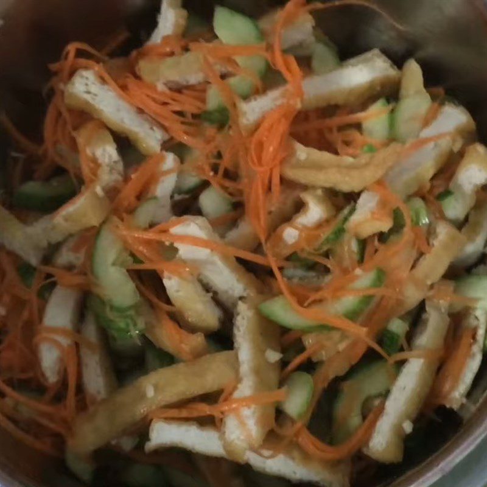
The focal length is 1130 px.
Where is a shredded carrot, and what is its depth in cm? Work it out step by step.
Location: (220, 406)
Edge pixels: (149, 416), (287, 394)
Size in pixels = sqrt((287 - 149)^2 + (416 - 394)^2) = 140 px
Physical size ≈ 4.4 cm
Distance = focal length * physical size / size in pixels = 1130 * 4.4 / 140 = 35.5 cm
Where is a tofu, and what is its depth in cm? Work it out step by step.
Location: (409, 388)
Edge pixels: (379, 461), (444, 302)
Size in pixels = sqrt((444 - 379)^2 + (461 - 302)^2) = 172 px
Physical size ≈ 5.4 cm
Distance = focal length * physical size / size in pixels = 1130 * 5.4 / 172 = 35.5 cm
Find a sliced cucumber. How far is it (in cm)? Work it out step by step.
Location: (334, 308)
Edge pixels: (267, 318), (383, 283)
Size in pixels = sqrt((383 - 267)^2 + (318 - 283)^2) = 121 px
Physical size ≈ 3.8 cm
Distance = focal length * physical size / size in pixels = 1130 * 3.8 / 121 = 35.5 cm
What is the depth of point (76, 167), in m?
0.398
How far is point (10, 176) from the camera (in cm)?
41.3
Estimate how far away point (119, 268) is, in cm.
36.8
